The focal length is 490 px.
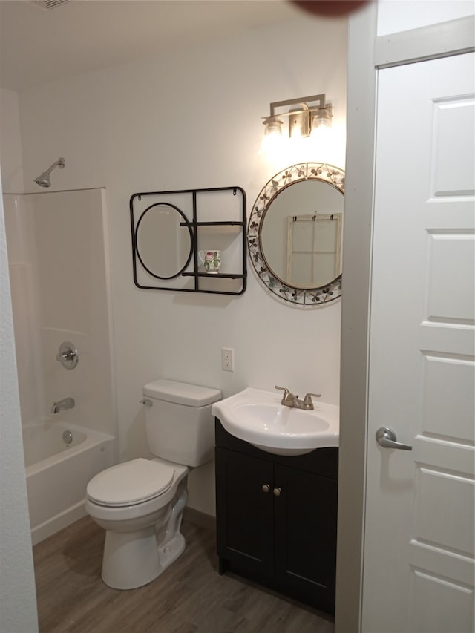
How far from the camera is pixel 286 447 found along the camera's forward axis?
1.97 m

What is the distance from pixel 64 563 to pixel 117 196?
205cm

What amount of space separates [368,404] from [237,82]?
1.68m

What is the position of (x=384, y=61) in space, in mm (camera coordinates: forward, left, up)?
(1464, -441, 762)

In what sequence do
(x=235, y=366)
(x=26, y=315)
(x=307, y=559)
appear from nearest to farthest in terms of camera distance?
(x=307, y=559)
(x=235, y=366)
(x=26, y=315)

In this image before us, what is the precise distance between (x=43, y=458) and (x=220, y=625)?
184cm

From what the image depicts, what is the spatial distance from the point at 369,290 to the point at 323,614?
5.03ft

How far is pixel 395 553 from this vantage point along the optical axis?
165 cm

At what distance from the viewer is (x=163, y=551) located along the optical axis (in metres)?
2.56

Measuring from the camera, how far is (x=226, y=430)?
2258 mm

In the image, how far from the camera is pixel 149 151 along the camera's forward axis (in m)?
2.75

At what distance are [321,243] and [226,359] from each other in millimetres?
829

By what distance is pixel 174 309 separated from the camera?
281 cm

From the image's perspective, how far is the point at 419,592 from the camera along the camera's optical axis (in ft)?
5.31

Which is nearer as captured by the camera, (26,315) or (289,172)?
(289,172)

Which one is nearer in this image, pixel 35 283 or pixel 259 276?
pixel 259 276

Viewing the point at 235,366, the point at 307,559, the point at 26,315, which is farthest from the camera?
the point at 26,315

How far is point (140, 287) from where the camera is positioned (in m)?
2.91

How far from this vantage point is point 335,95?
2.11 metres

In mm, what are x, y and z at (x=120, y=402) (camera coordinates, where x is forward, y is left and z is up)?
(3154, 754, -555)

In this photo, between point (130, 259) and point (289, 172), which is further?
point (130, 259)

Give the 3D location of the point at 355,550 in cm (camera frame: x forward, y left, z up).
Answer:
(171, -41, -82)

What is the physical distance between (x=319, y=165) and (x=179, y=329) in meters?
1.20
